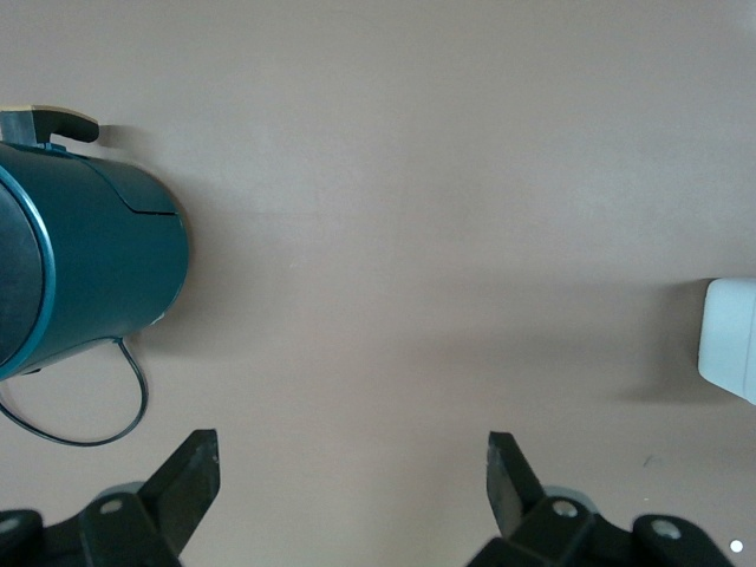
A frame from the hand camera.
Aligning with the large dark teal round container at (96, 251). Lateral correction? Vertical correction?
Left: 24.8 cm and up: 7.4 cm.

How far away from the viewer does the large dark teal round container sit?
41.1 cm.

